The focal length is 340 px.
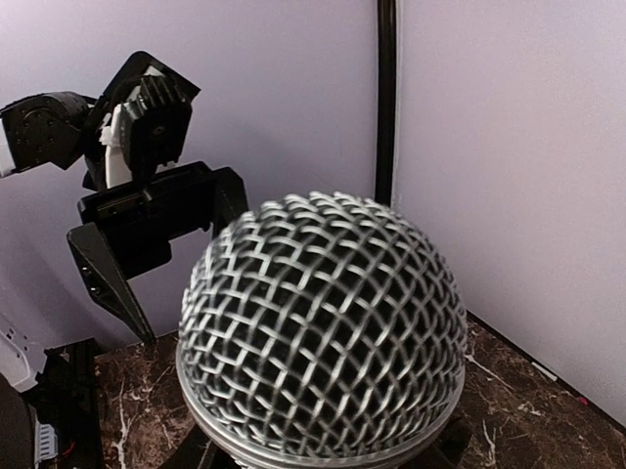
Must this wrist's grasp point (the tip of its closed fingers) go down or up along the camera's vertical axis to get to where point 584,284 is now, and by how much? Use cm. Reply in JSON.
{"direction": "down", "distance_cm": 2.8}

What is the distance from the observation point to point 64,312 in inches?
20.90

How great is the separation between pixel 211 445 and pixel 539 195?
0.576m

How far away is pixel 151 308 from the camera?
61.9 centimetres

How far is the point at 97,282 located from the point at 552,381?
26.30 inches

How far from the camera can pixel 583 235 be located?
0.395m

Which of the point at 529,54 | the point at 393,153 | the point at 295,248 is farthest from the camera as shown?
the point at 393,153

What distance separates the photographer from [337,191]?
2.437 ft

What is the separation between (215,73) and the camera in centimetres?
51.3

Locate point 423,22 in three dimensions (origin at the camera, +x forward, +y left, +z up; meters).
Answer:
(0.547, -0.238, 0.424)

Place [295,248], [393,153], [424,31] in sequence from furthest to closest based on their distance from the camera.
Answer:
[393,153] → [424,31] → [295,248]

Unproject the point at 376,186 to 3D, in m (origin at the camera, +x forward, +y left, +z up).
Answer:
(0.796, -0.175, 0.119)

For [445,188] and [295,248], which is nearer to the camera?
[295,248]

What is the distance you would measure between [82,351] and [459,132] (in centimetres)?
85.3

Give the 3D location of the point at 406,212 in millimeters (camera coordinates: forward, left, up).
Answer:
(761, -241, 54)

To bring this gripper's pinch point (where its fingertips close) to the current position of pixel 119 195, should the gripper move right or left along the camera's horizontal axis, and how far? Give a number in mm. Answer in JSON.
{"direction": "left", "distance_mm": 123}

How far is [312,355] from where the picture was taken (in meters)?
0.056

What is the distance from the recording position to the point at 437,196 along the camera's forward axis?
66.4cm

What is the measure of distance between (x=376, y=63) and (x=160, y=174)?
611 millimetres

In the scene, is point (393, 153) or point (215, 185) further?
point (393, 153)

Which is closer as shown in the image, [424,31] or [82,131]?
[82,131]

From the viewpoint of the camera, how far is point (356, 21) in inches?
23.38

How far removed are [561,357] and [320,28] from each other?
76.7cm

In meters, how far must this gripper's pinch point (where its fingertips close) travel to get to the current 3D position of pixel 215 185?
0.173

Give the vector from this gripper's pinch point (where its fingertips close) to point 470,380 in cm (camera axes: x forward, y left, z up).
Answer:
(38.7, -28.1, -19.3)

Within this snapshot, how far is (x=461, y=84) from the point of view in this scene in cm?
52.9

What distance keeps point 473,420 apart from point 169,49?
2.478 ft
